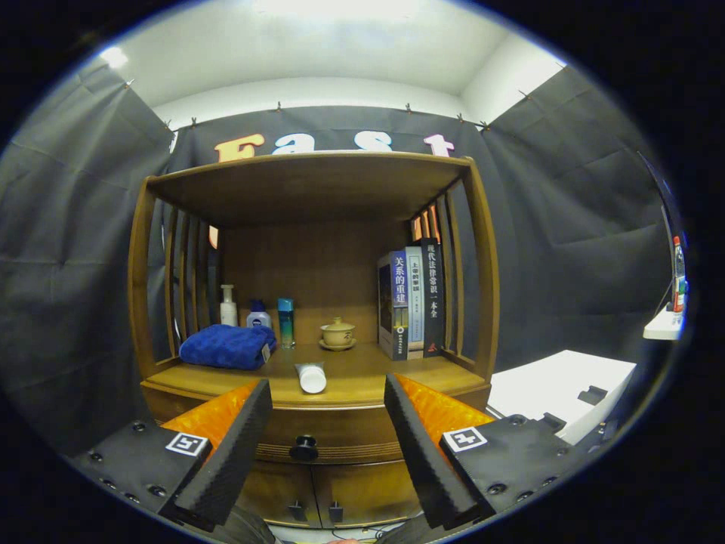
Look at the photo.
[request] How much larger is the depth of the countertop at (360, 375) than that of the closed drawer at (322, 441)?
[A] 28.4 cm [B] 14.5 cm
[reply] B
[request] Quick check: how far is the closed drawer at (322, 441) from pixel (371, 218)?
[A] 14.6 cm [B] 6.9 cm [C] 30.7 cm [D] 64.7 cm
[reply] D
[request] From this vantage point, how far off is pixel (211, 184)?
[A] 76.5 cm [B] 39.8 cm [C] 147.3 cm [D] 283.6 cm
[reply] B
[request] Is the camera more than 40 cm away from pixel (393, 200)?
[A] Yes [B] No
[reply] A
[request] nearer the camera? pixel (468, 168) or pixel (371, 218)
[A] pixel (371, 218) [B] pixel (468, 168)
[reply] B
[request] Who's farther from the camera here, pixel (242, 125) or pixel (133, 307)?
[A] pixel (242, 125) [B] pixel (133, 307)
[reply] A
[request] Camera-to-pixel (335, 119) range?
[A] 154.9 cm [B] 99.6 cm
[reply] B
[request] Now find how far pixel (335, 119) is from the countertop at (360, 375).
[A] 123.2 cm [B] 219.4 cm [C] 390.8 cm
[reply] A
